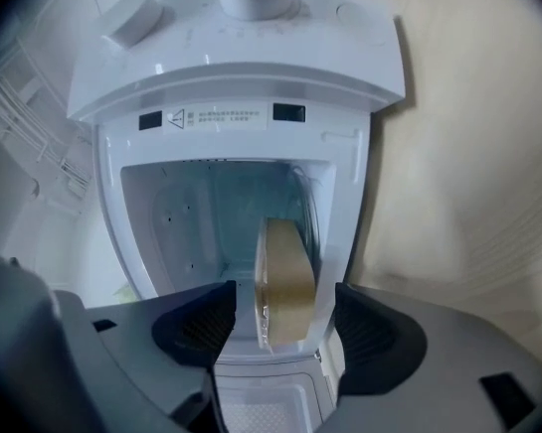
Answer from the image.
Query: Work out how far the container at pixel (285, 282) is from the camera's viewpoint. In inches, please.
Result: roughly 4.5 inches
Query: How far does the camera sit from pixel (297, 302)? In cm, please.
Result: roughly 10.8 centimetres
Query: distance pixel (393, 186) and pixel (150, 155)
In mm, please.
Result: roughly 198 millimetres
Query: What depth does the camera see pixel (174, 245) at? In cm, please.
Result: roughly 21.0 centimetres
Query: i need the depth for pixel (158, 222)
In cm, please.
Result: roughly 16.6 centimetres
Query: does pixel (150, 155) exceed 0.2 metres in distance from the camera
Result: no
